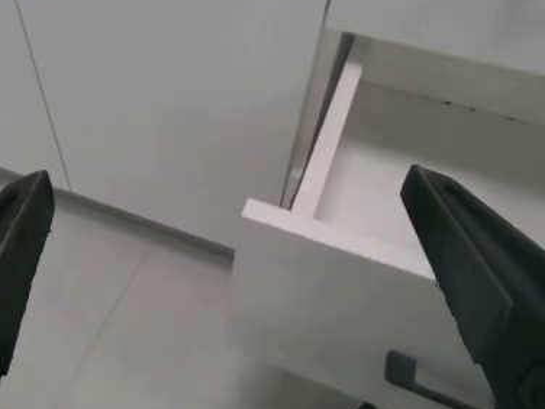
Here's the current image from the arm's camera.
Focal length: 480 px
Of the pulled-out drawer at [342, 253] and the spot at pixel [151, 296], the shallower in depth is the pulled-out drawer at [342, 253].
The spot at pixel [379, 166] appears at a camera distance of 0.62 m.
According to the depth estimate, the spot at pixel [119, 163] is 0.74 m from the camera.
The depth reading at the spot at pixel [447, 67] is 0.67 m.
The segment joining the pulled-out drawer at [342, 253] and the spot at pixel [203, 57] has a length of 0.33 m.
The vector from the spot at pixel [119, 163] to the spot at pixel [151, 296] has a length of 0.26 m.
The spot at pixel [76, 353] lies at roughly 0.77 m from the camera.
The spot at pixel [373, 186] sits 0.60 m from the camera.
